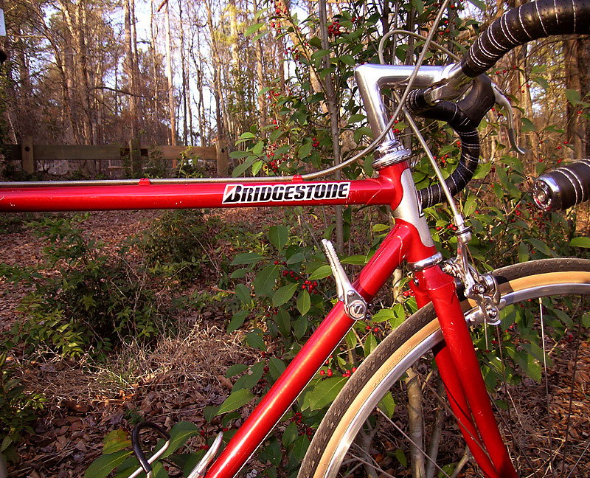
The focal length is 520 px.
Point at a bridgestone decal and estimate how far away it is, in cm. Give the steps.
Position in the image: (285, 192)
Endpoints: (224, 195), (349, 189)
Size in the image = √((349 − 224)² + (195 − 189)²) = 125 px
Physical size ≈ 12.6 cm
Depth = focal length × physical size / size in the image = 520 × 12.6 / 125 = 52.4 cm
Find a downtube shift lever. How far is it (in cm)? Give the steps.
Position in the image: (345, 285)
Endpoints: (323, 239), (361, 319)
Size in the image = √((361 − 323)² + (319 − 239)²) = 89 px
Physical size ≈ 8.6 cm
Depth = focal length × physical size / size in the image = 520 × 8.6 / 89 = 50.2 cm
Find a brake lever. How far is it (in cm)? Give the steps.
Position in the image: (509, 117)
Endpoints: (493, 82), (521, 153)
Size in the image = √((521 − 493)² + (153 − 82)²) = 76 px
Physical size ≈ 7.8 cm
Depth = focal length × physical size / size in the image = 520 × 7.8 / 76 = 53.4 cm
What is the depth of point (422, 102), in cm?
53.5
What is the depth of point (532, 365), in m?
0.68
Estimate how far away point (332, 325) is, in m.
0.52
